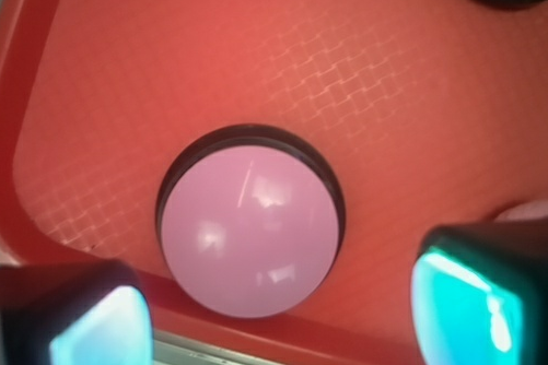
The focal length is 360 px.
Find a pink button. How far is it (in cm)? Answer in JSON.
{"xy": [251, 226], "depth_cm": 14.1}
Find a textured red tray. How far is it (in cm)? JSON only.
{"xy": [207, 8], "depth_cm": 16.9}
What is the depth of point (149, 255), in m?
0.173
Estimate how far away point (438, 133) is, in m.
0.181
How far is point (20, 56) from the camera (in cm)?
15.5
